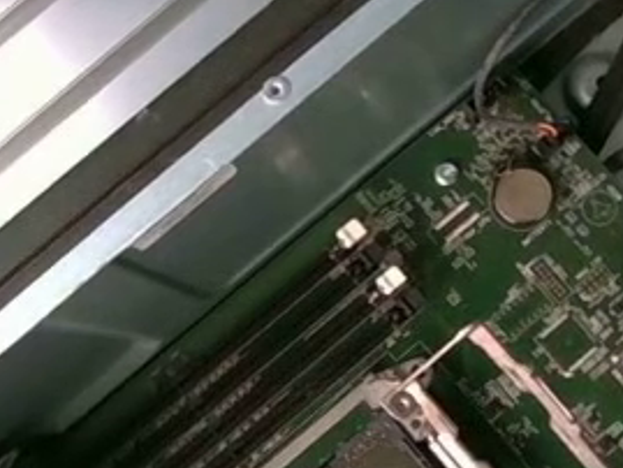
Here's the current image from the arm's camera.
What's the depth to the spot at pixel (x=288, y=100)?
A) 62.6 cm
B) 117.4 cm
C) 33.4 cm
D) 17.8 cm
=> D) 17.8 cm
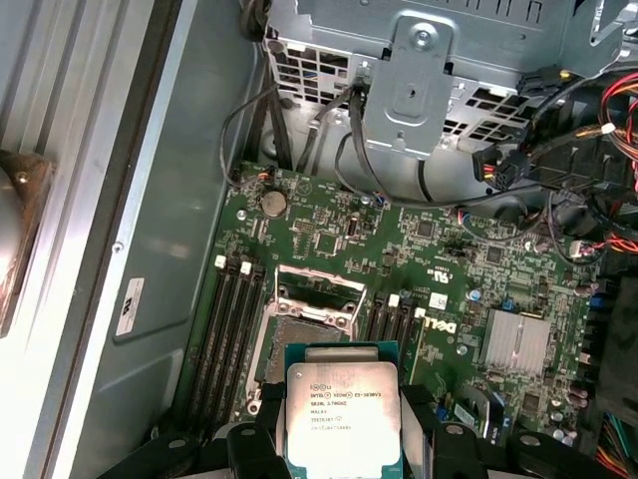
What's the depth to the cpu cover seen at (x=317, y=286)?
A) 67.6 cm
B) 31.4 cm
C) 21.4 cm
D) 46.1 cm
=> B) 31.4 cm
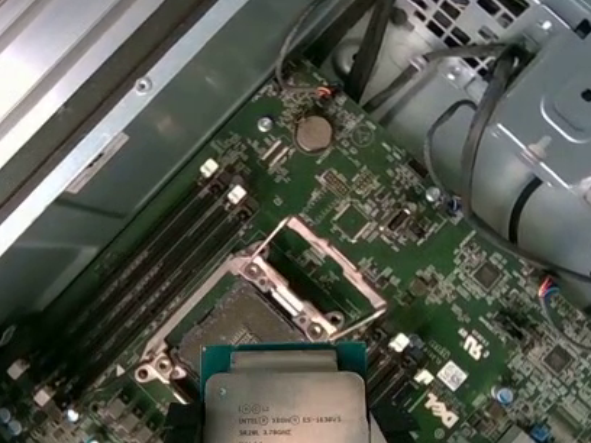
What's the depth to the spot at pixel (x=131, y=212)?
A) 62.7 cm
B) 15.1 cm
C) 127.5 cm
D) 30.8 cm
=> D) 30.8 cm
